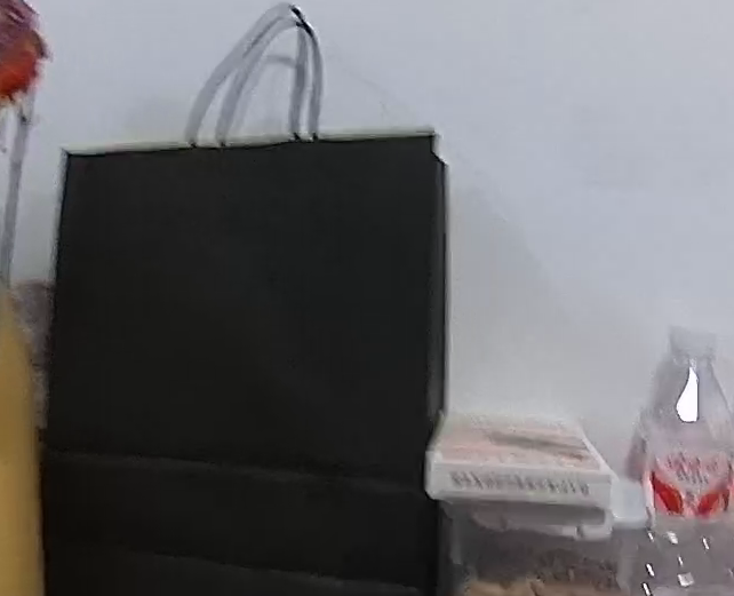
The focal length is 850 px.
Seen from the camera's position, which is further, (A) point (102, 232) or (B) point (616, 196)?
(B) point (616, 196)

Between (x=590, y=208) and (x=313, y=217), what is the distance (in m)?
0.202

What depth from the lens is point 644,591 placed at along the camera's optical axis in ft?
1.609

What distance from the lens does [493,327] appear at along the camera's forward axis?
58.8 cm

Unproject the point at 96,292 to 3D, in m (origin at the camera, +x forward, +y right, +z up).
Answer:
(0.527, -0.171, 0.008)

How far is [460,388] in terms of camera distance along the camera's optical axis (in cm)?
59.1

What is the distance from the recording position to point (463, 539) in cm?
46.4

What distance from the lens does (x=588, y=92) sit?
1.903 feet

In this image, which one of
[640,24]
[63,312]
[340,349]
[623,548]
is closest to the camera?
[623,548]

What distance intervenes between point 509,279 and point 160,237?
0.772 ft

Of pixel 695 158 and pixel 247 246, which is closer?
pixel 247 246

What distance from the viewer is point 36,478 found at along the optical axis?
0.455 metres

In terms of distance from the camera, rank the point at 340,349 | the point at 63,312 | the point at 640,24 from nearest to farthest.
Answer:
the point at 340,349 < the point at 63,312 < the point at 640,24

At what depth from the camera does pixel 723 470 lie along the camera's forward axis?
510 mm

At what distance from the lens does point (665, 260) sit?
568mm

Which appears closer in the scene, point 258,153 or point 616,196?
point 258,153

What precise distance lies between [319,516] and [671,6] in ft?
1.434

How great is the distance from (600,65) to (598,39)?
0.067ft

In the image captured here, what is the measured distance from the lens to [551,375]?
0.580 meters

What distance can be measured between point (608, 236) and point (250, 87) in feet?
0.905

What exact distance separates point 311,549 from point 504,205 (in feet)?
0.886

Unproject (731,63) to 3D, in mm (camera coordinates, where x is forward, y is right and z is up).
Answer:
(563, 261, 182)

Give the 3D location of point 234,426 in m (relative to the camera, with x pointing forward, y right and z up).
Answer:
(0.503, -0.079, -0.076)
